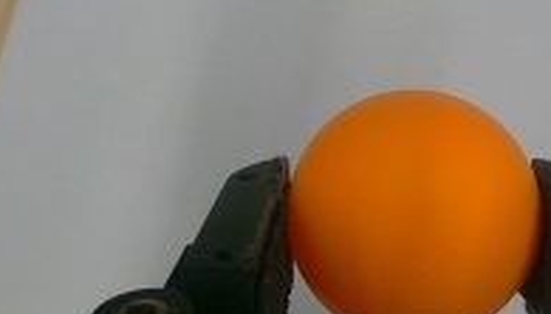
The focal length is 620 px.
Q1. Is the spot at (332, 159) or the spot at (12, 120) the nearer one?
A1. spot at (332, 159)

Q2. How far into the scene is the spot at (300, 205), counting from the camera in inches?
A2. 3.3

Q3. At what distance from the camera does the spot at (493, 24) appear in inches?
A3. 9.8

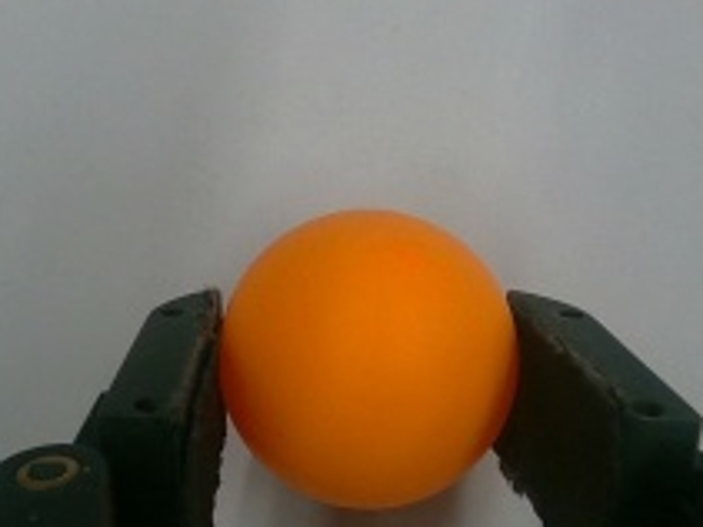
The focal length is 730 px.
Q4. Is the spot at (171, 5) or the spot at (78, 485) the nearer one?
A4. spot at (78, 485)

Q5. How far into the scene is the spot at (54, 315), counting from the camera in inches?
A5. 5.3

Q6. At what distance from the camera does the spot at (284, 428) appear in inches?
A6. 3.0

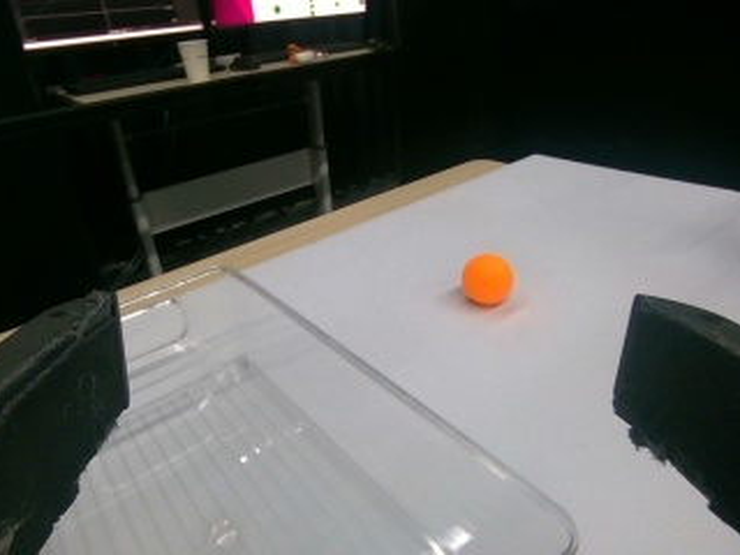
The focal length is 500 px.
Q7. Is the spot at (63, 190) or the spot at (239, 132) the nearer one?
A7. spot at (63, 190)

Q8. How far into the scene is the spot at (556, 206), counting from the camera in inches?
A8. 23.1

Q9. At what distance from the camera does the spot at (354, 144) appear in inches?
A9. 99.0

